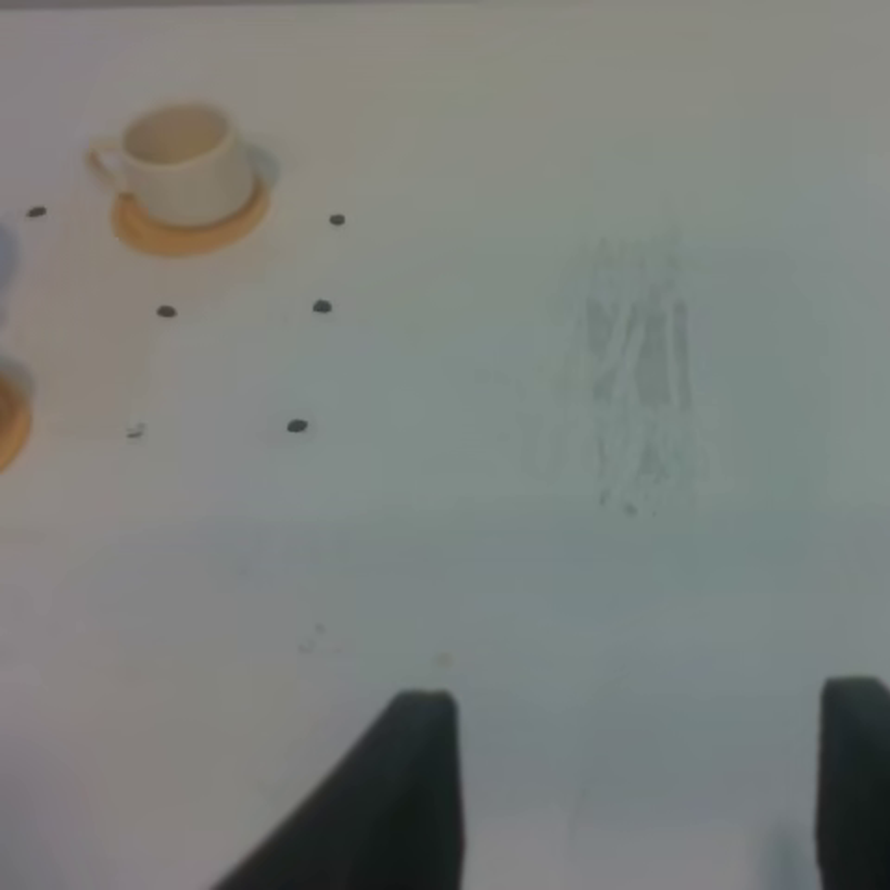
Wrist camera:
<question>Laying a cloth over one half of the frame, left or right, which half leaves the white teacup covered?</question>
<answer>left</answer>
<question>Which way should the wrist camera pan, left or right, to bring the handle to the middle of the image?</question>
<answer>left</answer>
